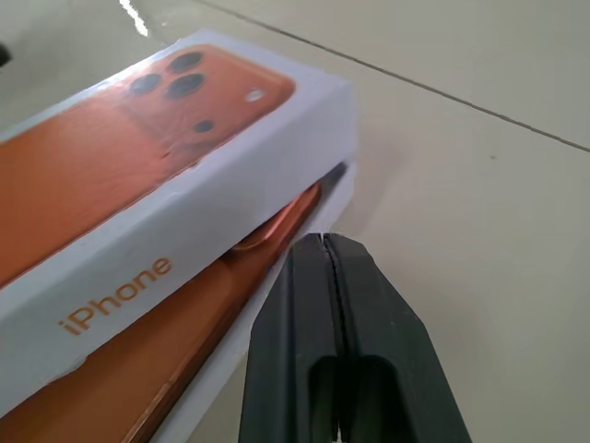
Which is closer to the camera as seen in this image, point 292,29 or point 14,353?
point 14,353

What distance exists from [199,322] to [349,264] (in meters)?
0.05

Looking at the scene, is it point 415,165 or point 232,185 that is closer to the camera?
point 232,185

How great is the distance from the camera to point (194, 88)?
0.404 feet

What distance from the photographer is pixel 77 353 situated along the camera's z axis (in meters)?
0.09

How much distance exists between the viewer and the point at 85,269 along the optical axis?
8.4 cm

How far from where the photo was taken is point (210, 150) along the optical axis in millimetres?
102

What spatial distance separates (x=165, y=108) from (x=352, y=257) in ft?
0.26

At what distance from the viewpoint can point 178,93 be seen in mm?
123

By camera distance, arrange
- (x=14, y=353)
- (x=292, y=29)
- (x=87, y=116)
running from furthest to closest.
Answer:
(x=292, y=29), (x=87, y=116), (x=14, y=353)

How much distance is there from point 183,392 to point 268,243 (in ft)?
0.15

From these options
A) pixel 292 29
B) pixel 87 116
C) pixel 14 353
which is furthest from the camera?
pixel 292 29

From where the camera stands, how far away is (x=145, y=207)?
91 mm

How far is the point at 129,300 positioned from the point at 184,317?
1.5cm

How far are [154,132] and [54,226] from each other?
0.04 metres

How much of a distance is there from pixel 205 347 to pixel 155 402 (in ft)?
0.06

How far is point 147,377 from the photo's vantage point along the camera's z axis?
0.305ft

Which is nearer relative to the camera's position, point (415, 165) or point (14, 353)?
point (14, 353)

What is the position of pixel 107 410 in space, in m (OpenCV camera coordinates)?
(-0.046, 0.047, 0.090)

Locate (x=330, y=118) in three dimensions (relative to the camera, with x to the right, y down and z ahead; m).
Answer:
(0.012, -0.031, 0.110)

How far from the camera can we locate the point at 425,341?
62 millimetres

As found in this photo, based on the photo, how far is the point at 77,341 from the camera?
3.65 inches

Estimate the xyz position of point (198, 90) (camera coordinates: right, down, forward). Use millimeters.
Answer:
(-31, -44, 122)
